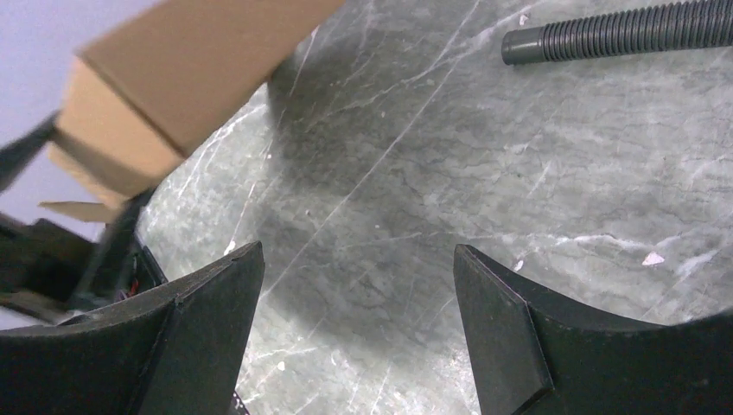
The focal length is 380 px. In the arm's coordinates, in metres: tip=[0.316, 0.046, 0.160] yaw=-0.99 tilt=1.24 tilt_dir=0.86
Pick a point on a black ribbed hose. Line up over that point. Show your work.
Black ribbed hose: pixel (622, 35)
Where the gripper would land: (500, 277)
Offset right in the image ≈ 0.097 m
Offset up in the image ≈ 0.139 m
Image right, in the arm's axes = (cos(yaw), sin(yaw)) = (cos(-0.99), sin(-0.99)) = (0.549, -0.836)
Image up, in the arm's axes = (-sin(yaw), cos(yaw)) = (0.836, 0.549)
Move = offset right × image right + offset up × image up = 0.097 × (0.549, -0.836) + 0.139 × (0.836, 0.549) = (0.169, -0.005) m
Target = tip + move = (0.316, 0.046) + (0.169, -0.005) = (0.485, 0.041) m
Length of the move = √(0.169² + (-0.005)²) = 0.169 m
Lined up to begin with (within 0.02 m)? 0.169 ≥ 0.02, so no
